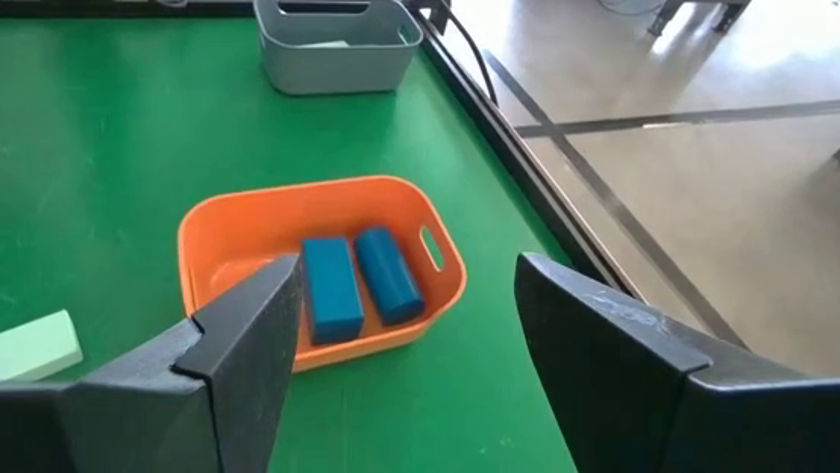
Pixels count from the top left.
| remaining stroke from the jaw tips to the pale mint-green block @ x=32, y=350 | 0.12 m. |
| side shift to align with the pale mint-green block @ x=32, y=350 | Left by 0.19 m. |
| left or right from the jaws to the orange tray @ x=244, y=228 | Left. |
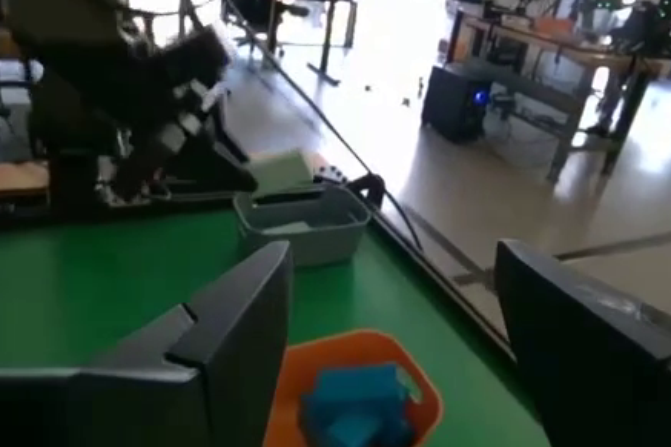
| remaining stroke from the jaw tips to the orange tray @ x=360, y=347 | 0.24 m. |
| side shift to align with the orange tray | Left by 0.01 m. |
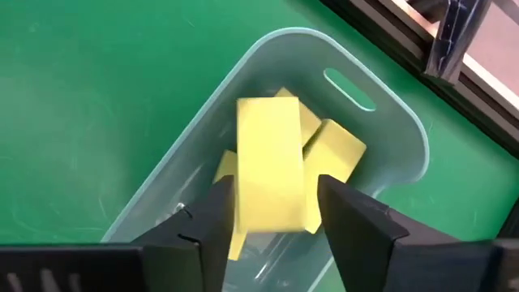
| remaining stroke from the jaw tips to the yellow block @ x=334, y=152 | 0.04 m. |
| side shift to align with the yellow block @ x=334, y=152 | Right by 0.03 m. |
